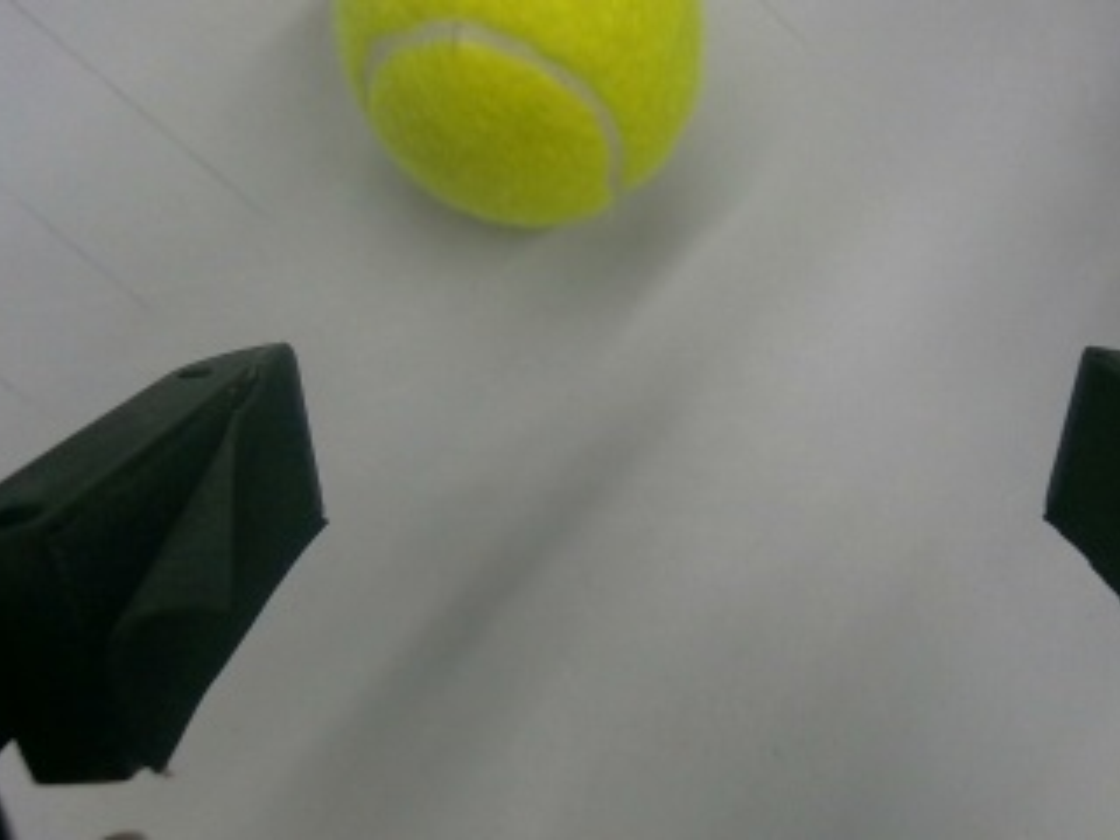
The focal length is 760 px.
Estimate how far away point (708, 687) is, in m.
0.186
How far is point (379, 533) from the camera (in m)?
0.172
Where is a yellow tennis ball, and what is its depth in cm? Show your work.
Position in the image: (530, 96)
Endpoints: (369, 113), (687, 113)
Apparent span = 687 - 369 = 318 px
Physical span ~ 5.6 cm
Distance = focal length * physical span / apparent span = 760 * 5.6 / 318 = 13.4 cm
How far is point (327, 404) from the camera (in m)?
0.170
